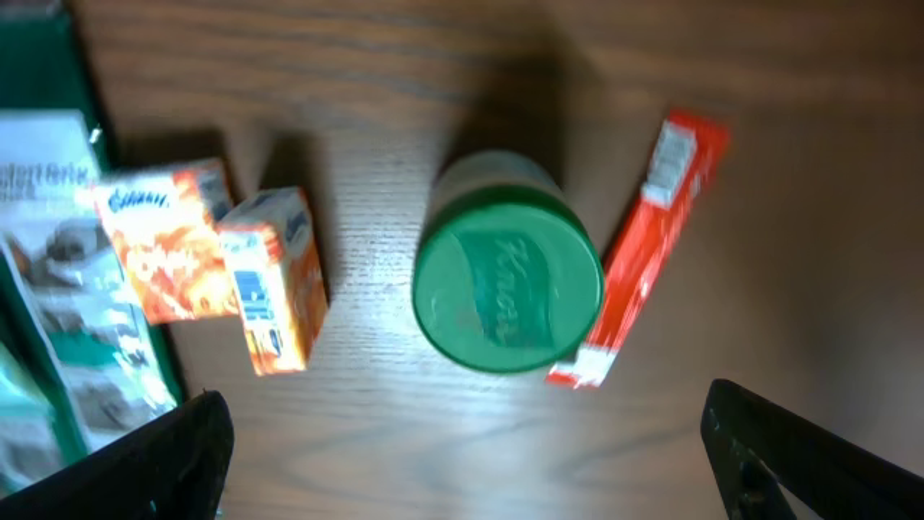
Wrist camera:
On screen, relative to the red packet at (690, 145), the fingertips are lower.
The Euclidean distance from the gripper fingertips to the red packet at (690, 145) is 0.181 m.
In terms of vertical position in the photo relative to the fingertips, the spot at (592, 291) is further up.
